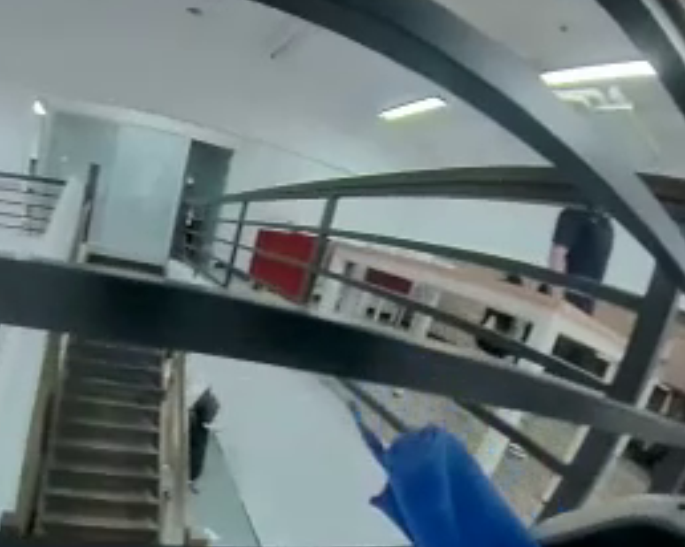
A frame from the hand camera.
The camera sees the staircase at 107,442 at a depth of 3322 millimeters.
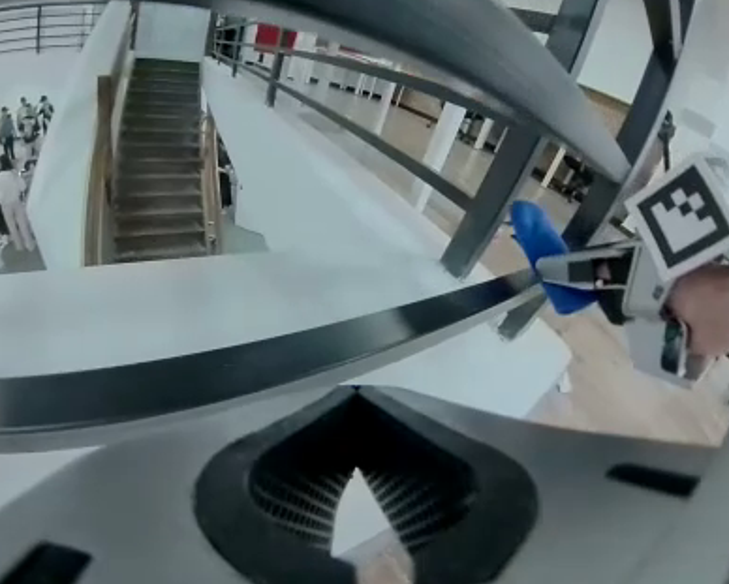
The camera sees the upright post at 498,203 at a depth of 459 millimeters.
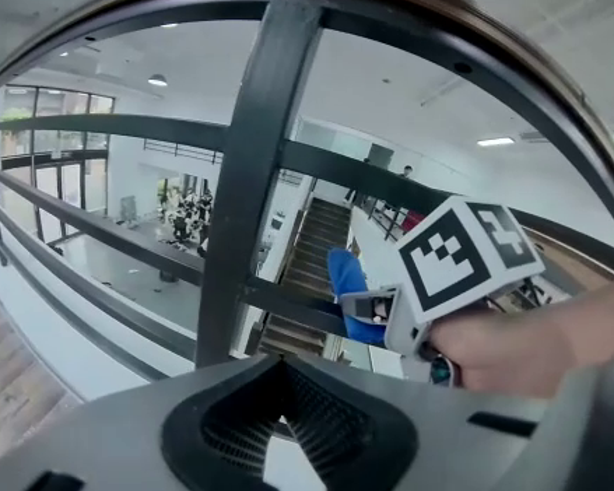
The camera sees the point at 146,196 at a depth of 6924 millimeters.
